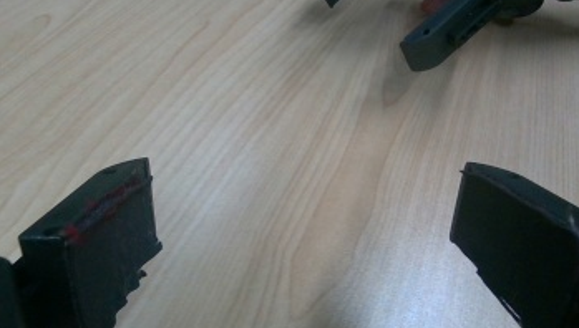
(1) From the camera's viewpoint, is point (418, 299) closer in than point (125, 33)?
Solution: yes
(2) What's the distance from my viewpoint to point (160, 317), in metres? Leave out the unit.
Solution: 0.126
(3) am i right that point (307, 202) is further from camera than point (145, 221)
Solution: yes
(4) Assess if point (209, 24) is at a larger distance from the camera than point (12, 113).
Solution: yes
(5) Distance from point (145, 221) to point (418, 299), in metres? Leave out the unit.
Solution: 0.108
